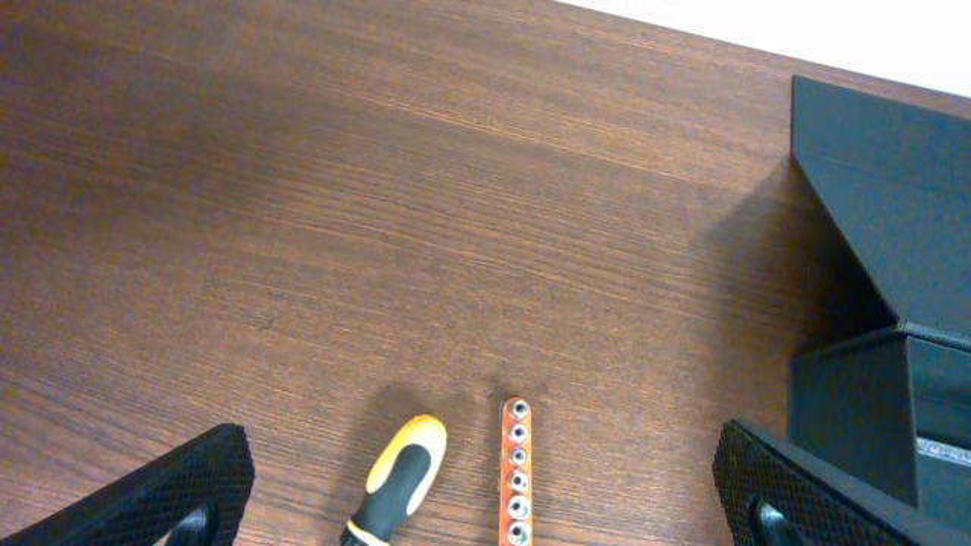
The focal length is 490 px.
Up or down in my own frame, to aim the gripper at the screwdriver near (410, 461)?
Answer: down
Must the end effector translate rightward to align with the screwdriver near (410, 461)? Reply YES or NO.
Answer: NO
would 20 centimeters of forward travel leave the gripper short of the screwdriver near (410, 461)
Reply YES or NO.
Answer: NO
